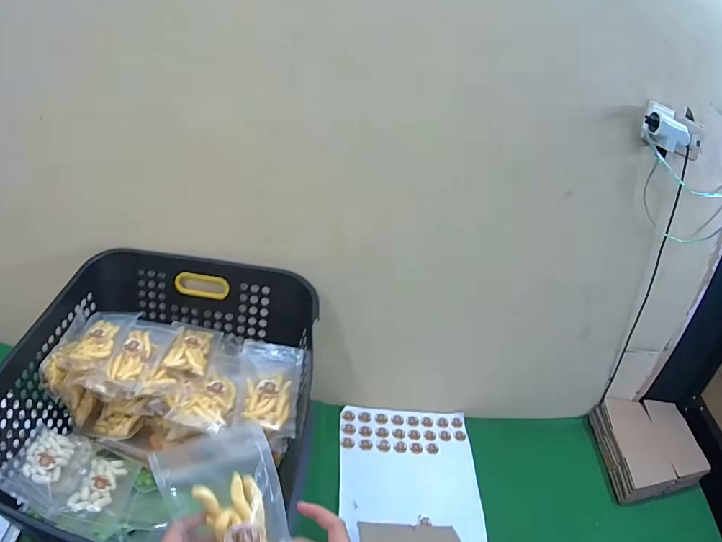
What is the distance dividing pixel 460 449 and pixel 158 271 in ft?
2.565

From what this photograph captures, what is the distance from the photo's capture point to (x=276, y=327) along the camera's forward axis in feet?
2.694

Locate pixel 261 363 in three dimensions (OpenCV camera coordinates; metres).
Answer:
(-0.154, 0.149, 0.681)

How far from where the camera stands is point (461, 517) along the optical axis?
0.796m

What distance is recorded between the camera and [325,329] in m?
0.917

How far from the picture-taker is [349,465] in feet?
2.841

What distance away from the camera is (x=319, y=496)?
783 millimetres

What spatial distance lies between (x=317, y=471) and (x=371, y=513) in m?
0.141

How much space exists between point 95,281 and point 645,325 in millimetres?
1275

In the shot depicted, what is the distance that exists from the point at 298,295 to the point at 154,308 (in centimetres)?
29.9

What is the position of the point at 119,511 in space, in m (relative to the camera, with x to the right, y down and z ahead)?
(-0.302, 0.342, 0.474)

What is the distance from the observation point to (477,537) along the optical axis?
761mm

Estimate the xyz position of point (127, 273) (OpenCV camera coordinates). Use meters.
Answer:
(-0.442, 0.009, 0.761)

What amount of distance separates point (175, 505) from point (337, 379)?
2.302 feet

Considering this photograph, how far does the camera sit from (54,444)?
516mm

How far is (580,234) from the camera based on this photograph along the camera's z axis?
33.43 inches

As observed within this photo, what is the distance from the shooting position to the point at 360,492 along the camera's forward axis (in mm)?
815
